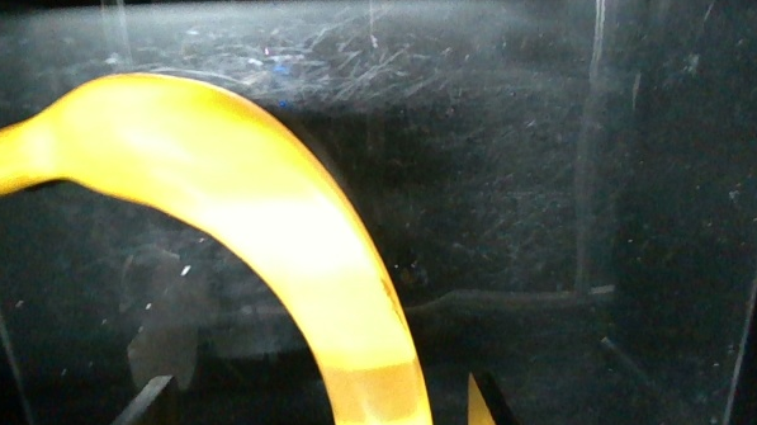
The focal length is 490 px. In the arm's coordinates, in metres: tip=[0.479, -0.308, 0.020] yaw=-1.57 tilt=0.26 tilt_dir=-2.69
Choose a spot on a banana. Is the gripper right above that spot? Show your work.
Banana: at (174, 145)
Where the gripper would land: (326, 384)
Gap right in the image ≈ -0.038 m
Gap up in the image ≈ 0.084 m
Image right, in the arm's axes = (cos(yaw), sin(yaw)) = (cos(-1.57), sin(-1.57)) = (0.001, -1.000)
Image up, in the arm's axes = (-sin(yaw), cos(yaw)) = (1.000, 0.001)
Move = gap right · image right + gap up · image up = -0.038 · (0.001, -1.000) + 0.084 · (1.000, 0.001) = (0.084, 0.038) m
Goal = tip + move = (0.479, -0.308) + (0.084, 0.038) = (0.563, -0.270) m
Distance to move = √(0.084² + 0.038²) = 0.092 m
Lined up (within 0.02 m)? 0.092 ≥ 0.02, so no
